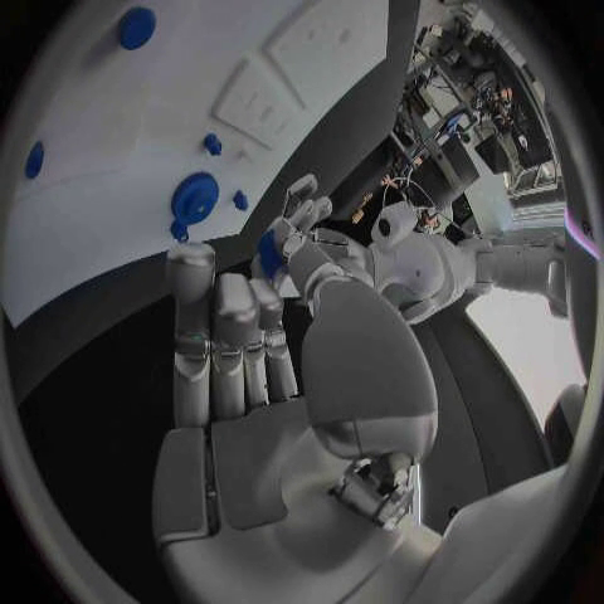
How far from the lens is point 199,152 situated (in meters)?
0.128

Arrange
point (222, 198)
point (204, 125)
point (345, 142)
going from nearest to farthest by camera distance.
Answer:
point (204, 125)
point (222, 198)
point (345, 142)

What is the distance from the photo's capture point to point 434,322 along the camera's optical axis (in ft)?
6.269

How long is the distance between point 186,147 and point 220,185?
77 mm

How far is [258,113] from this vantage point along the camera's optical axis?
13.2 centimetres

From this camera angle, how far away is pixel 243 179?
212mm

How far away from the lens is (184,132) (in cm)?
9.9

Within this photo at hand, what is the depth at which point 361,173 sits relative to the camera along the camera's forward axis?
1057 mm

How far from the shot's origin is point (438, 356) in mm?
1736

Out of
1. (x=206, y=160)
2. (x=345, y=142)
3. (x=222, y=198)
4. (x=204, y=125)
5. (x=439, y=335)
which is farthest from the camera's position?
(x=439, y=335)

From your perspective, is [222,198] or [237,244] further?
[237,244]

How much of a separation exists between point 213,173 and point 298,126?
13.0 centimetres

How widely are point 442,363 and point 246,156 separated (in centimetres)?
257.4

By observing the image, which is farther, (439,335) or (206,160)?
(439,335)

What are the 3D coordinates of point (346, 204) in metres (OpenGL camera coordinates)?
(0.390, 0.614, -1.221)

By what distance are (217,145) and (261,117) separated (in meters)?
0.056

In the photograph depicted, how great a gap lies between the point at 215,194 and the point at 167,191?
0.057 metres

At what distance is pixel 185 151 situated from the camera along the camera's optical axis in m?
0.114

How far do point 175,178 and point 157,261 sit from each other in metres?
0.126

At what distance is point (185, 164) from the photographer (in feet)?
0.410

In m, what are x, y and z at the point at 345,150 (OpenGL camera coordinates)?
(0.125, 0.314, -0.363)

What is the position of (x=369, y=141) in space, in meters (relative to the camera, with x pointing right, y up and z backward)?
(0.218, 0.389, -0.399)
